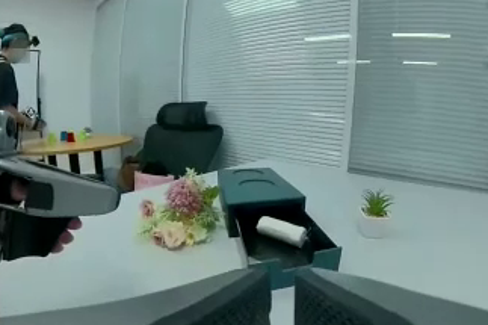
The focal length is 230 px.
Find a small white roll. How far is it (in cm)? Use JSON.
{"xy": [281, 230], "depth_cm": 37.6}
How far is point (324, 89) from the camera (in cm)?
96.1
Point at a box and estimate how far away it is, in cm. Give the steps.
Position in the image: (251, 192)
Edges: (242, 245), (304, 202)
Size in pixels = √((304 - 242)² + (245 - 202)²) = 75 px
Real size ≈ 14.4 cm
Depth = focal length · real size / size in pixels = 230 · 14.4 / 75 = 44.2 cm
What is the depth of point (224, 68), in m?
1.24
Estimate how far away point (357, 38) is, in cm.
84.8
